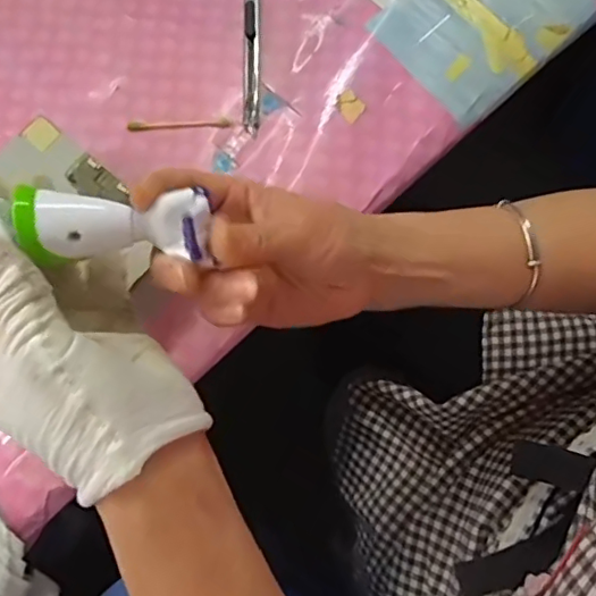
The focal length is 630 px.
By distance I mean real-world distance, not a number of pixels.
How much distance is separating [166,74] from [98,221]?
0.774 feet

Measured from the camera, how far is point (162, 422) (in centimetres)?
25.1

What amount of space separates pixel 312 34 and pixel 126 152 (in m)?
0.159

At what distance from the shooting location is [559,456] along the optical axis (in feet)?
1.301

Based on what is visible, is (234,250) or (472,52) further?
(472,52)

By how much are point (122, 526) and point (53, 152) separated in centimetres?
23.9

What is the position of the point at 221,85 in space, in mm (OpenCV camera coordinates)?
(-54, -150, 448)

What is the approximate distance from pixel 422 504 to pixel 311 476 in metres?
0.231

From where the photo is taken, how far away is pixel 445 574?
0.477m

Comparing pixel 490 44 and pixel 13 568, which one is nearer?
pixel 13 568

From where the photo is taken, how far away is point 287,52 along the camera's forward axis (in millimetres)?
458

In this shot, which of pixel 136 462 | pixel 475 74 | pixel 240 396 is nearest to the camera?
pixel 136 462

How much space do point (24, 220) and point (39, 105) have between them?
239 millimetres

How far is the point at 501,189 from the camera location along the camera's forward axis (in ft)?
3.610

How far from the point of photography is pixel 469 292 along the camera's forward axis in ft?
1.178

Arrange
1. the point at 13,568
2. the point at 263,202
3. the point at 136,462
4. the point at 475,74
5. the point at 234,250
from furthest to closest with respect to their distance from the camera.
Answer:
the point at 475,74 → the point at 13,568 → the point at 263,202 → the point at 234,250 → the point at 136,462

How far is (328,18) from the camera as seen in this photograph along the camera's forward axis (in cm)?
46.2

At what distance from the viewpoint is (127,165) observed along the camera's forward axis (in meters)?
0.445

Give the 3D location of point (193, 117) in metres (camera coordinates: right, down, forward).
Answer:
(-0.073, -0.127, 0.446)

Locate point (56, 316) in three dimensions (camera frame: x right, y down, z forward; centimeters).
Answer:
(-9.3, 0.7, 24.7)

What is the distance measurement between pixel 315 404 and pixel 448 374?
0.160 m

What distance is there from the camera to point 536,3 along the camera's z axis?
45.7 centimetres

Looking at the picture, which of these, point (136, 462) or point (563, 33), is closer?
point (136, 462)
